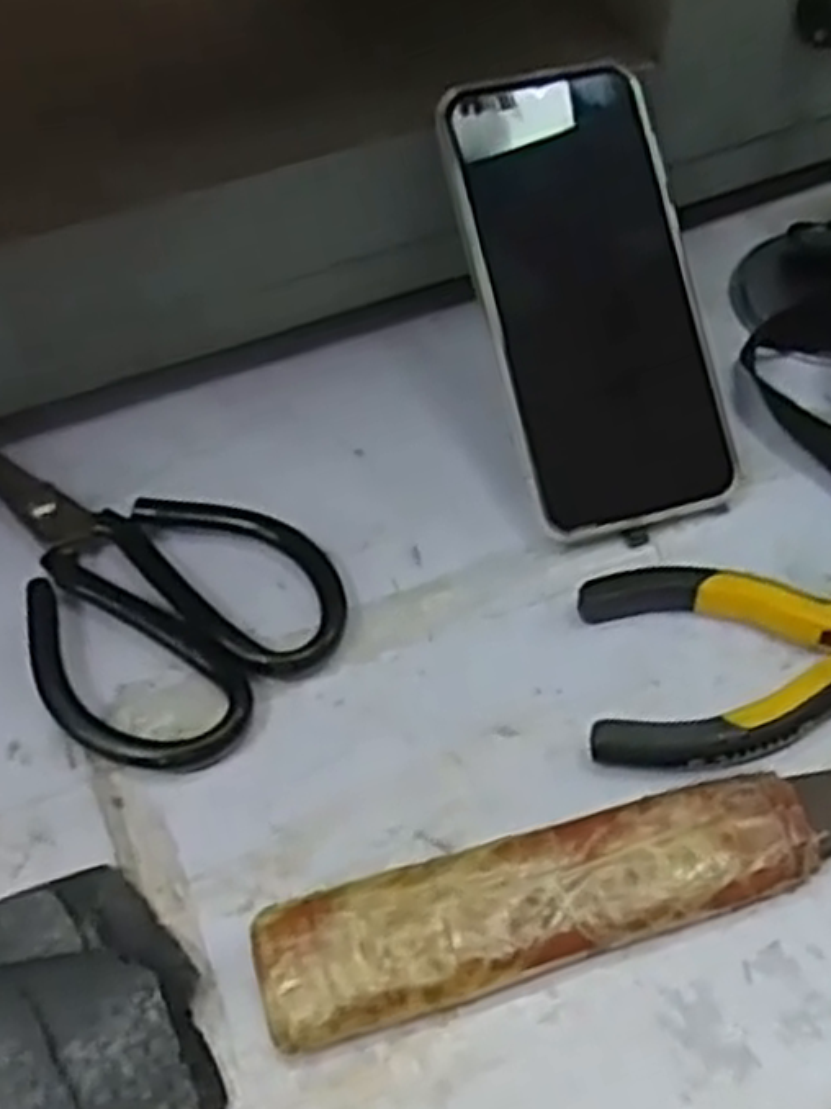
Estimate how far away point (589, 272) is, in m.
0.428
